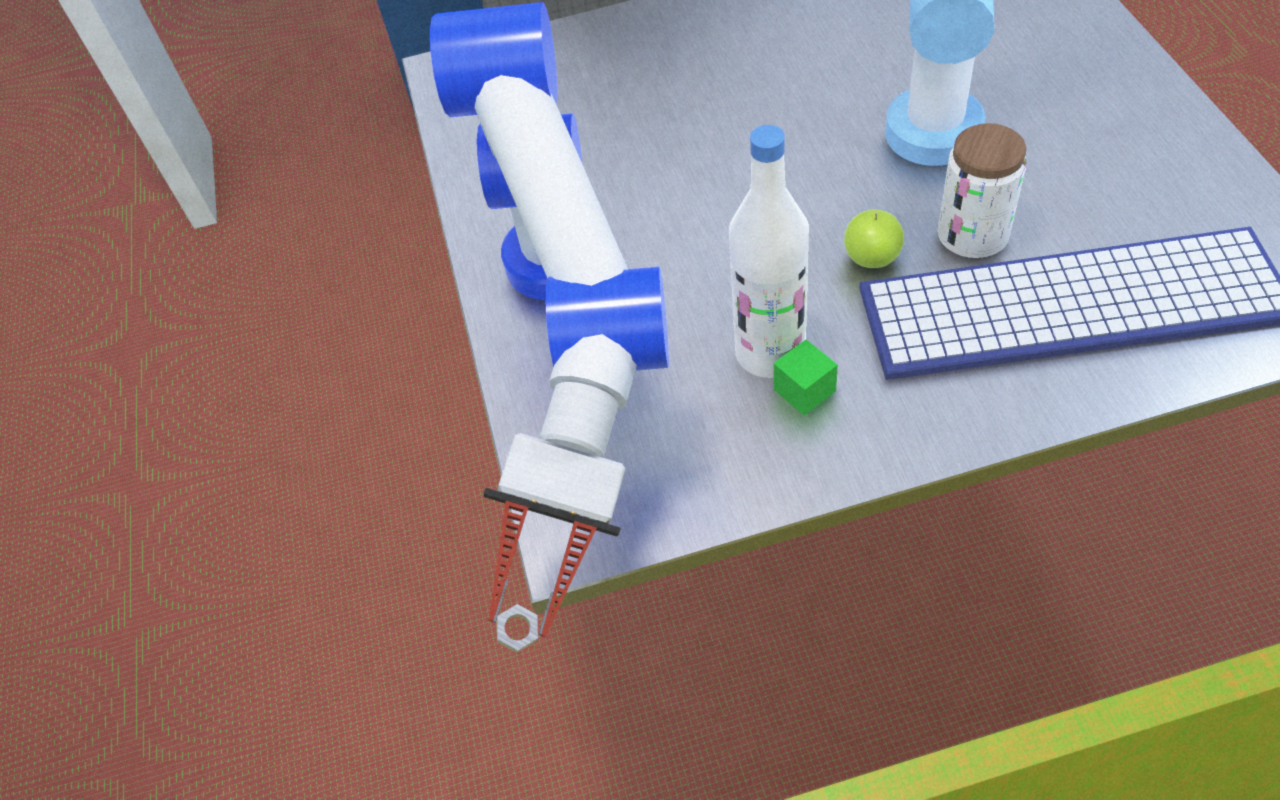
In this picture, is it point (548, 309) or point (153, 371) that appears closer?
point (548, 309)

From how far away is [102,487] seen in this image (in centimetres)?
210.7

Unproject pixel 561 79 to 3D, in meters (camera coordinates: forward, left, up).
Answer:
(1.532, 0.107, 0.436)

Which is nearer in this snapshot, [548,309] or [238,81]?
[548,309]

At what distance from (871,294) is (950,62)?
0.27m

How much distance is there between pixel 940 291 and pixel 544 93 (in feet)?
1.62

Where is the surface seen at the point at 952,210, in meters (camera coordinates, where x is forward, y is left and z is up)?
(1.230, -0.341, 0.207)

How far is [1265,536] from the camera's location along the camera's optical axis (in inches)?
71.41

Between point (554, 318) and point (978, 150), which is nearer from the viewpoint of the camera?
point (554, 318)

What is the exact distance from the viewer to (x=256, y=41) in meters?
2.89

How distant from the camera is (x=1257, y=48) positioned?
248.9cm

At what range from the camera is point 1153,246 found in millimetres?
1233

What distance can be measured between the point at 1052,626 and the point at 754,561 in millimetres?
477

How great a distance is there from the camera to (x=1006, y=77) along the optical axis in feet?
4.74

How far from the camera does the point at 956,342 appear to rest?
1.18m

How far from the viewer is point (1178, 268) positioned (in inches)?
47.71

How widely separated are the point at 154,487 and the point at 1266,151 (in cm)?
229.6

